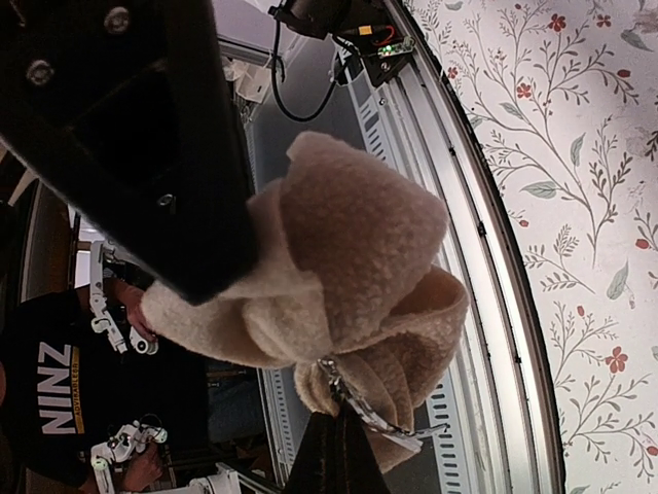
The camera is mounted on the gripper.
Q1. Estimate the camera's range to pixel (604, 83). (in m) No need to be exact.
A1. 0.20

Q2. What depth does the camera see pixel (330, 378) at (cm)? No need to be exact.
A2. 8

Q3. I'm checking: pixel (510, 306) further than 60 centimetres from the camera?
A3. No

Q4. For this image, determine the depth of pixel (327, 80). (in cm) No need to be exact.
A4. 53

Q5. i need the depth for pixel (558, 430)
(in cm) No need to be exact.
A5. 22

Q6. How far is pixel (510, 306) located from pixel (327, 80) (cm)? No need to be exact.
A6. 44

